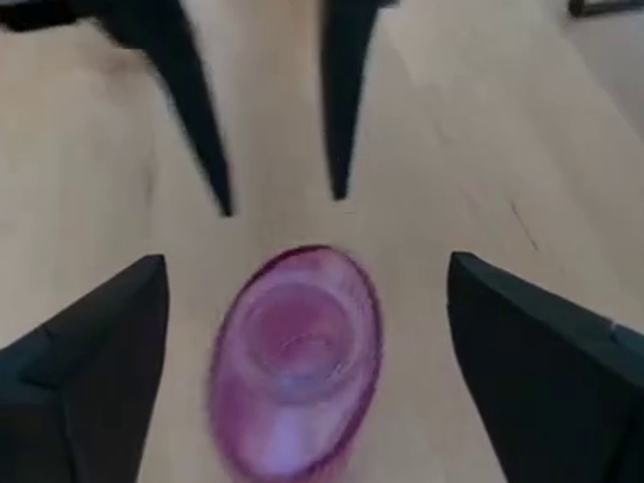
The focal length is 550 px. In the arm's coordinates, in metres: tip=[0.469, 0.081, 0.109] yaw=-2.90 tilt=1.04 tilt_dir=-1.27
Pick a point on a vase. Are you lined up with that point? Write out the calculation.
Vase: at (294, 353)
Spot straight below the gripper: (307, 375)
Error right in the image ~ -0.004 m
Error up in the image ~ 0.006 m
Image right, in the arm's axes = (cos(yaw), sin(yaw)) = (cos(-2.90), sin(-2.90)) = (-0.971, -0.239)
Image up, in the arm's axes = (-sin(yaw), cos(yaw)) = (0.239, -0.971)
Move = error right * image right + error up * image up = -0.004 * (-0.971, -0.239) + 0.006 * (0.239, -0.971) = (0.005, -0.005) m
Goal = tip + move = (0.469, 0.081) + (0.005, -0.005) = (0.474, 0.076) m
Distance to move = sqrt(0.005**2 + (-0.005)**2) = 0.007 m
Lined up (within 0.02 m)? 0.007 < 0.02, so yes
